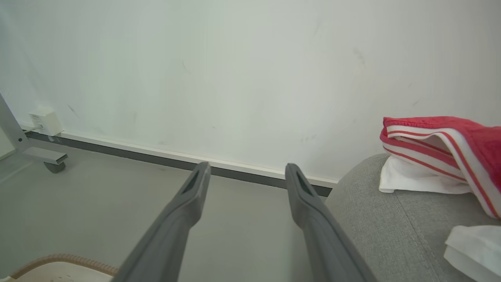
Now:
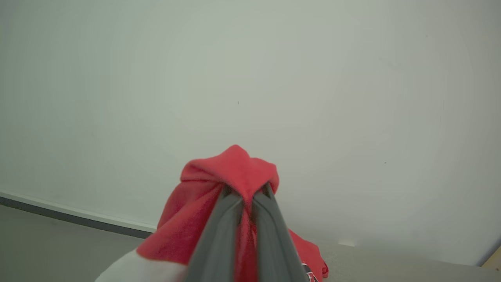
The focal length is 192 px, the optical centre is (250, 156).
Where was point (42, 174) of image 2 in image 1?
[123, 113]
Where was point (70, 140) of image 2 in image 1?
[141, 66]
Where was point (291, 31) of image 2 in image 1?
out of view
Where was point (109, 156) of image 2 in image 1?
[184, 78]
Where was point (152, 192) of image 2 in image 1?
[236, 118]
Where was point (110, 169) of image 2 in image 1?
[188, 94]
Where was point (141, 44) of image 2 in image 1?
out of view
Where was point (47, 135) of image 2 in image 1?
[118, 65]
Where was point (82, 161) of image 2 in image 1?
[158, 90]
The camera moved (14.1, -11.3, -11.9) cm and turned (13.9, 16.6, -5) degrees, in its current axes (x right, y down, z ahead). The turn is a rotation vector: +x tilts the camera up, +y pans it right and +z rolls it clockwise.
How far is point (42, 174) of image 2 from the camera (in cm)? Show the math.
Match in image 1: (123, 113)
Lens distortion: too large to triangulate
Estimated depth ~ 63.2 cm
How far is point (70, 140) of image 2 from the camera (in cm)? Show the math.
Match in image 1: (141, 66)
Lens distortion: too large to triangulate
Estimated depth ~ 59.3 cm
